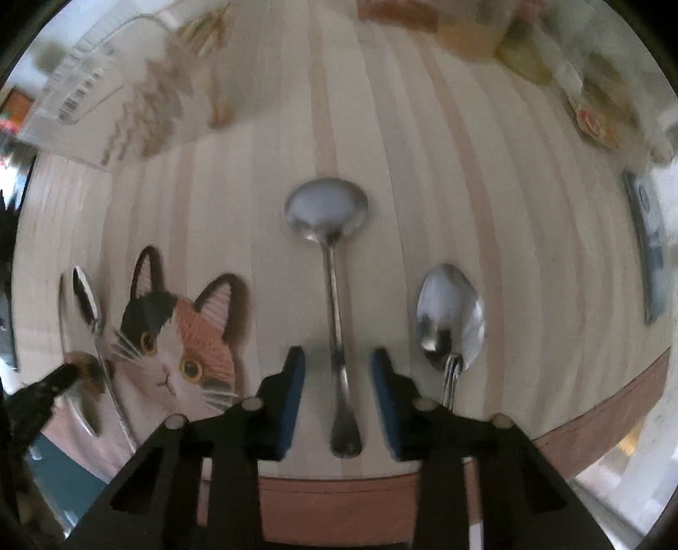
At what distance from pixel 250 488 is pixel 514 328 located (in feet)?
0.497

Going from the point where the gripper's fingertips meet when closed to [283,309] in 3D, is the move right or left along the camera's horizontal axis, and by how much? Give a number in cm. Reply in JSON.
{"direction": "left", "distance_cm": 3.0}

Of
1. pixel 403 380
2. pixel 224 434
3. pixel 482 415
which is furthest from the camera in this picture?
pixel 482 415

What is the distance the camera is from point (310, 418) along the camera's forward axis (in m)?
0.130

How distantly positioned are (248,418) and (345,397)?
0.071 m

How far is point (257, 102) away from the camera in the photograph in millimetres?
141

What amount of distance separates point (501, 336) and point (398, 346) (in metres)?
0.063

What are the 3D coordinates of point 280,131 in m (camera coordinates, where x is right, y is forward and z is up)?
(-0.037, 0.139, 0.098)

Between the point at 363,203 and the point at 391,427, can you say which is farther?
the point at 363,203

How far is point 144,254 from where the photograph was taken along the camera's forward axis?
139 millimetres

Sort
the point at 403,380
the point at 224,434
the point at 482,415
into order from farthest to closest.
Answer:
the point at 482,415 > the point at 403,380 > the point at 224,434

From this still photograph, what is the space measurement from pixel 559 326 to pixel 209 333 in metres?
0.221

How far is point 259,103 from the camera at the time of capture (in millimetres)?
141

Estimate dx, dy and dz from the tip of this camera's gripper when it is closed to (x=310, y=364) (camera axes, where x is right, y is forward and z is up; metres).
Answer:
(-0.016, 0.002, -0.003)

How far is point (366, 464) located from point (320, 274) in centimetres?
11.3

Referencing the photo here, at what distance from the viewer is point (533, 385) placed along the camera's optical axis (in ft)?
0.411

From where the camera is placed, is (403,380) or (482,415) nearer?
(403,380)

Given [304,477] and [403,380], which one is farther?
[304,477]

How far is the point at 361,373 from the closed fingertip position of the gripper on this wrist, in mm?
13

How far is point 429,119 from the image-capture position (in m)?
0.136

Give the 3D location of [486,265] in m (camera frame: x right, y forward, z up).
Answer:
(0.083, 0.131, 0.013)

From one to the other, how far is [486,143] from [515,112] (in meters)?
0.058

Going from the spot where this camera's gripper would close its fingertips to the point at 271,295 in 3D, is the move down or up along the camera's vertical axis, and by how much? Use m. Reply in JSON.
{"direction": "up", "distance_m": 0.032}

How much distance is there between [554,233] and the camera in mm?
129

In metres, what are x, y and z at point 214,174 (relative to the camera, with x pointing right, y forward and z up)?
(-0.079, 0.140, 0.071)

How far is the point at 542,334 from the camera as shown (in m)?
0.127

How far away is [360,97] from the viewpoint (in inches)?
5.44
